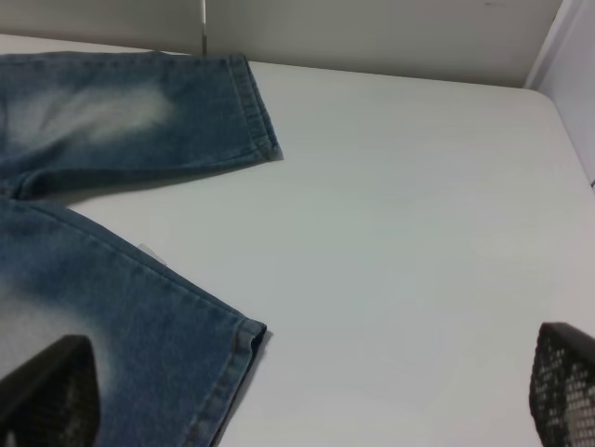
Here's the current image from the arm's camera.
At what distance from the camera does point <509, 228> appear? Roughly is fine. about 528 mm
At what distance from the camera does point <173, 163> appear? Roughly is fine. about 532 mm
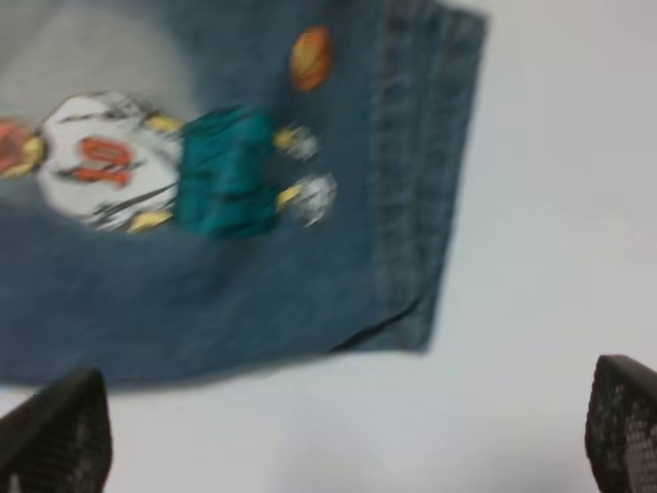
At what distance from the camera does point <90, 382> appear? Roughly is fine. about 104 mm
At what distance from the camera does point <631, 376> appear? Roughly is fine. about 100 mm
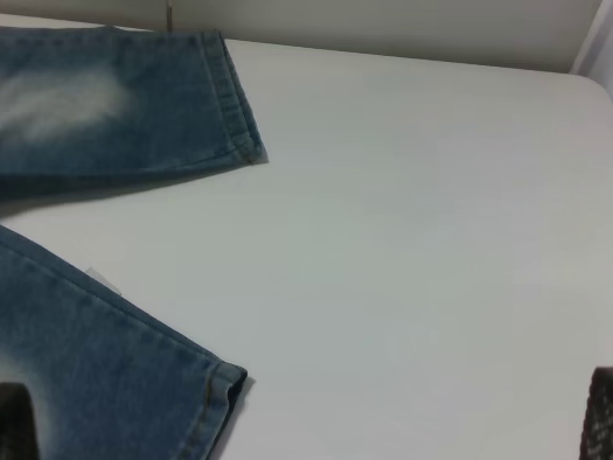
At what distance from the camera does point <29, 23> appear? Roughly is fine. about 650 mm
At what distance from the camera does point <231, 455> appear? Roughly is fine. about 390 mm
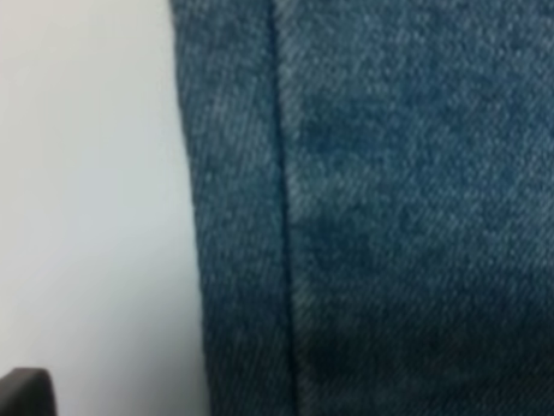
At what distance from the camera does point <502, 114> appear? Roughly is fine. about 99 mm
At what distance from the camera does point <305, 343> appear? Roughly is fine. about 110 mm
